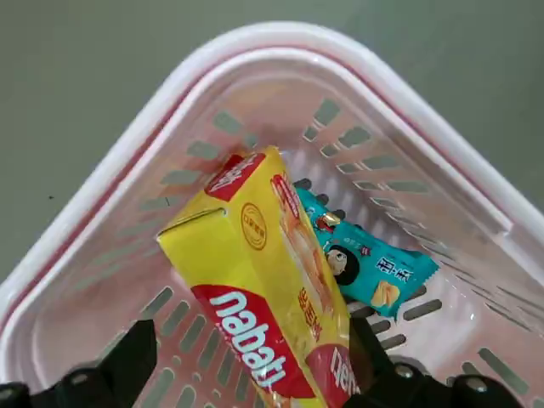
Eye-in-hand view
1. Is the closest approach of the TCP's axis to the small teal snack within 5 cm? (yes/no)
no
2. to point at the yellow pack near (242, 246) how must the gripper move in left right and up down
left by 0.4 cm, up by 4.0 cm
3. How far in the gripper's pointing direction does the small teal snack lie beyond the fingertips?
7.4 cm
